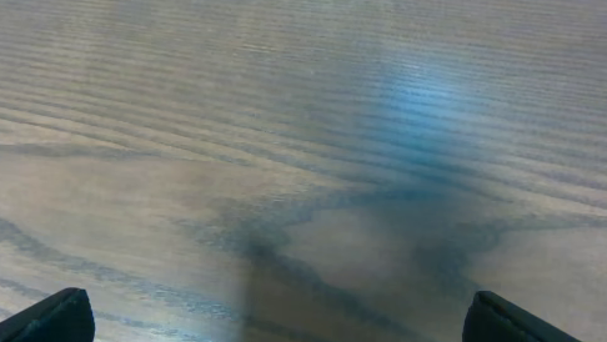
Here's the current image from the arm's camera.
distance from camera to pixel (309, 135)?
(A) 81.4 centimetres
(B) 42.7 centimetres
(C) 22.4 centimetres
C
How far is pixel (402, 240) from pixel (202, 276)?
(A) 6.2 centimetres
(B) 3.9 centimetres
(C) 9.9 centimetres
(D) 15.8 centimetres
C
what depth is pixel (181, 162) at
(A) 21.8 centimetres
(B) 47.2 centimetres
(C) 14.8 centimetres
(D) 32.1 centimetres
A
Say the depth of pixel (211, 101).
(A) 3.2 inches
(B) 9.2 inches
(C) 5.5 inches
B
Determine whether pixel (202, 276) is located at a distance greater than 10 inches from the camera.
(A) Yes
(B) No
B
